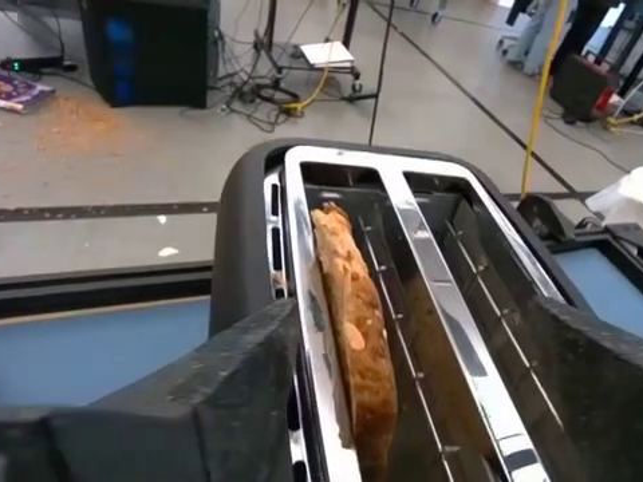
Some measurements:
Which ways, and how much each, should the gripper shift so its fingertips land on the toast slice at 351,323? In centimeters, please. Left: 1.6 cm, down: 0.4 cm, forward: 0.5 cm
